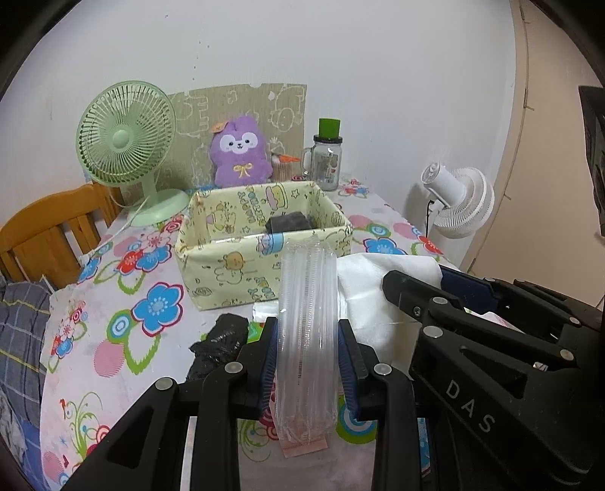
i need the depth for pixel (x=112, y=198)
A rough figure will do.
46 cm
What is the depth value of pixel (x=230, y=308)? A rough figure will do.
28 cm
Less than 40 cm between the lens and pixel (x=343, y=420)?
yes
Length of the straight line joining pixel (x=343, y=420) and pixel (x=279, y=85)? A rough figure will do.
70 cm
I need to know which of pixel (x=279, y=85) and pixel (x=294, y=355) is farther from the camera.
pixel (x=279, y=85)
